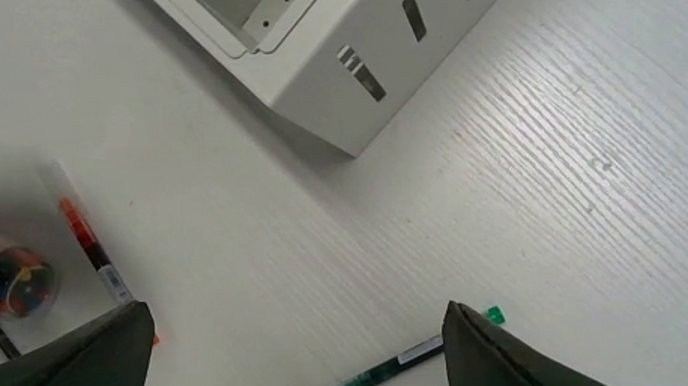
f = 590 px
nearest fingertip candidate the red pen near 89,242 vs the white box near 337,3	The white box.
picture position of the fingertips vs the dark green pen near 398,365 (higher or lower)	Higher.
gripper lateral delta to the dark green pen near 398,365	47 mm to the right.
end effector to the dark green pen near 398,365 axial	69 mm.
